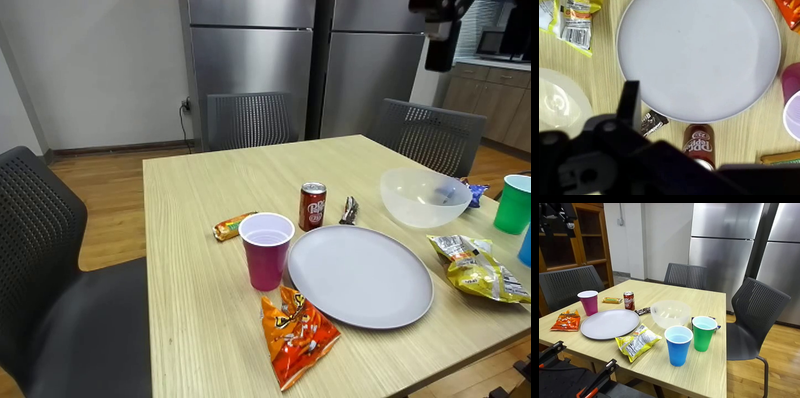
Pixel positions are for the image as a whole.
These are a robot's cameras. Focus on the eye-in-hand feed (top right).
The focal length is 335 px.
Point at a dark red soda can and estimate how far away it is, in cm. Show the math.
Location: (699, 143)
Edges: (682, 146), (714, 146)
Size in the image = 714 − 682 = 32 px
Real size ≈ 5.4 cm
Depth = focal length × real size ÷ size in the image = 335 × 5.4 ÷ 32 = 56.5 cm
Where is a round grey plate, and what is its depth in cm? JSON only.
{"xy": [699, 45], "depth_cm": 55.2}
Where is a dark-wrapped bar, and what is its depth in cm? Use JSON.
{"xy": [653, 122], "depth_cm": 59.4}
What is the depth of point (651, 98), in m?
0.591
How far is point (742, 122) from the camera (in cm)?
59.8
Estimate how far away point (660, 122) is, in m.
0.590
